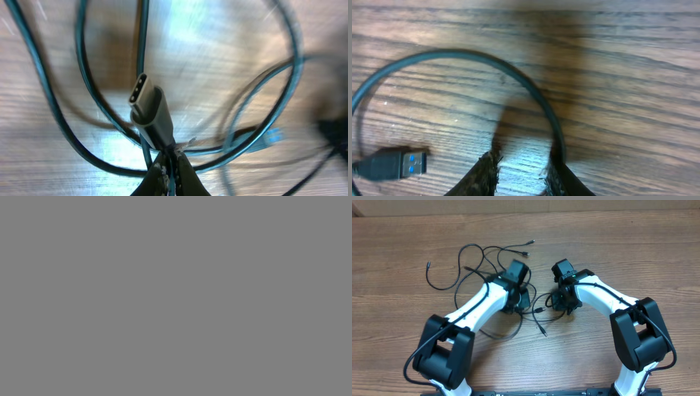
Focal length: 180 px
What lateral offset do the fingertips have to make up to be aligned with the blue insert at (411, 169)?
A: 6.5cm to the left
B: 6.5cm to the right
A: 6.5cm to the left
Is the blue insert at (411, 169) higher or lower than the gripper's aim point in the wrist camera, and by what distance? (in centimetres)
0.9cm down
